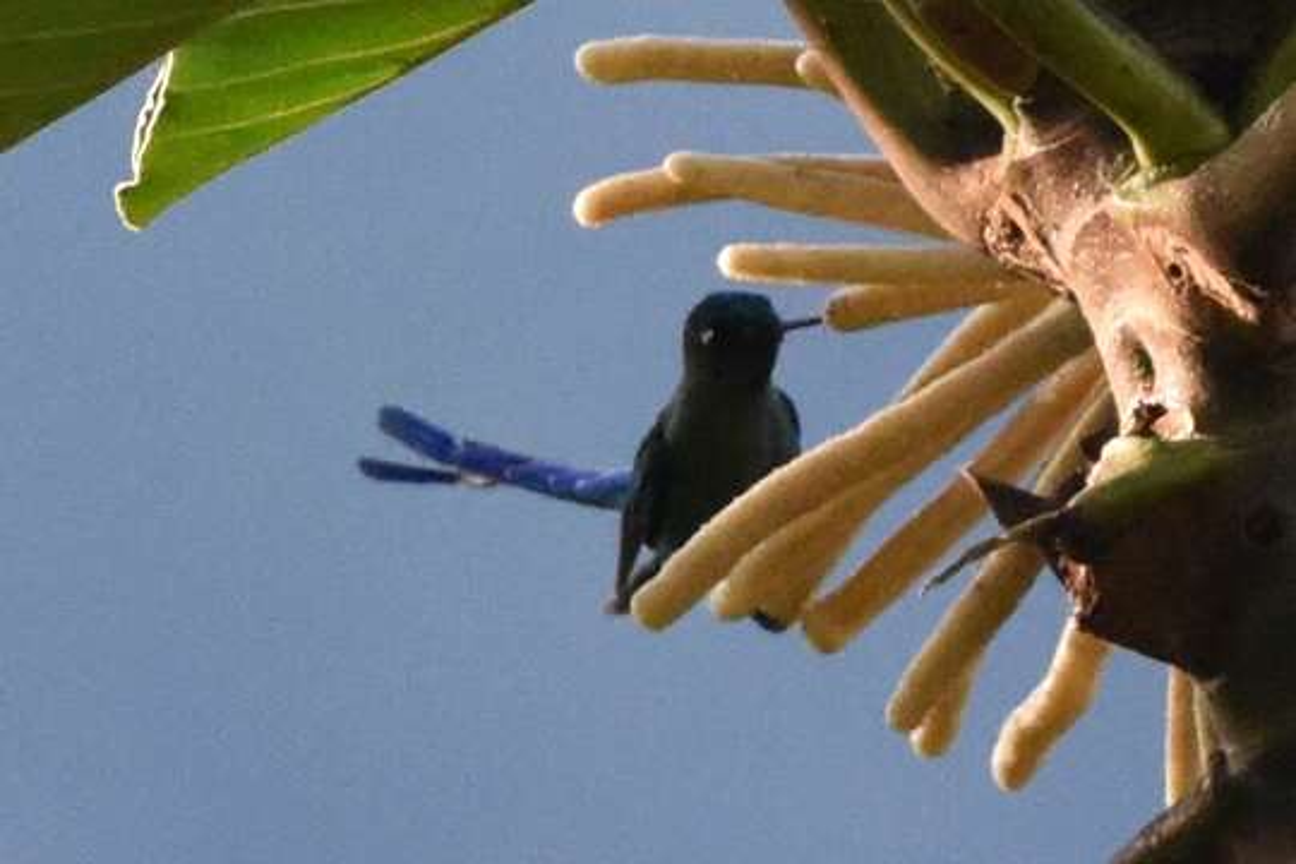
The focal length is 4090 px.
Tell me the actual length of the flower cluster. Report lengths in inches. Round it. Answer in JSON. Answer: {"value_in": 6}
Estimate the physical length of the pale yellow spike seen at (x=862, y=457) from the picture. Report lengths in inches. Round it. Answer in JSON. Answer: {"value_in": 4}
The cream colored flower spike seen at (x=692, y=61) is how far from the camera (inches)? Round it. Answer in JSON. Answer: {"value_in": 34}
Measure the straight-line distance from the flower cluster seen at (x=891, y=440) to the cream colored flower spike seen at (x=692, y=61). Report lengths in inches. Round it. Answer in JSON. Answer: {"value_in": 5}
